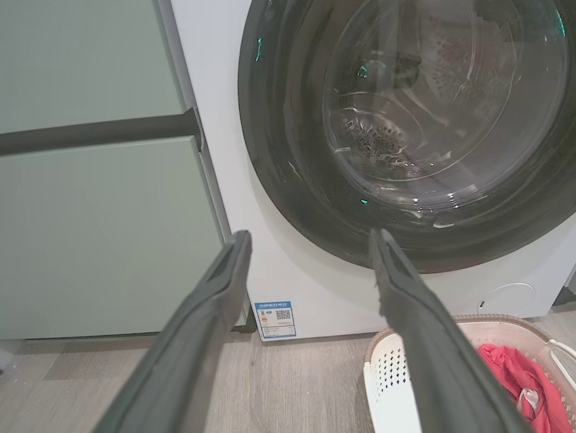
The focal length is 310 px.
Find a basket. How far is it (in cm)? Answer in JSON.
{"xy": [500, 330], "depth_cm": 50.5}
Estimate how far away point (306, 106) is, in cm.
37.5
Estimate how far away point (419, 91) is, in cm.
40.2
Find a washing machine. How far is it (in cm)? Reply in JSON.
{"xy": [428, 113], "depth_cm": 41.9}
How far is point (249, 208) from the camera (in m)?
0.458
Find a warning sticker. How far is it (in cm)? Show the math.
Position in the image: (275, 311)
Endpoints: (259, 321), (293, 318)
Apparent span = sqrt((293 - 259)^2 + (321 - 318)^2) = 34 px
Real span: about 6.8 cm
Depth = focal length * real span / apparent span = 310 * 6.8 / 34 = 62.0 cm
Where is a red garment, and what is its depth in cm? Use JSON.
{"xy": [516, 370], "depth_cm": 47.6}
